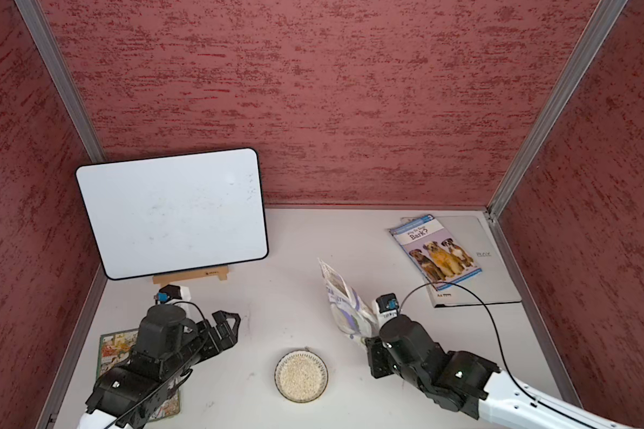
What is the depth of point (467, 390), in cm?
54.2
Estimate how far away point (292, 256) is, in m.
1.100
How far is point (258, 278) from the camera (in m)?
1.055
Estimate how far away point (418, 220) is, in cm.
117.2
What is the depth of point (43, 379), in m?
0.893
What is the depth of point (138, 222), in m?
0.938
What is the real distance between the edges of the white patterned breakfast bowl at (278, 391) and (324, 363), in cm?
11.7
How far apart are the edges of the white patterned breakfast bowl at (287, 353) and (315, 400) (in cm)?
11.4
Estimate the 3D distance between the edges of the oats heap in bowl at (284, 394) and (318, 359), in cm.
10.5
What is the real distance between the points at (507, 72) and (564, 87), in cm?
14.6
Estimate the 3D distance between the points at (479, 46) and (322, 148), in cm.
43.8
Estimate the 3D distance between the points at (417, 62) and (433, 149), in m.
0.268
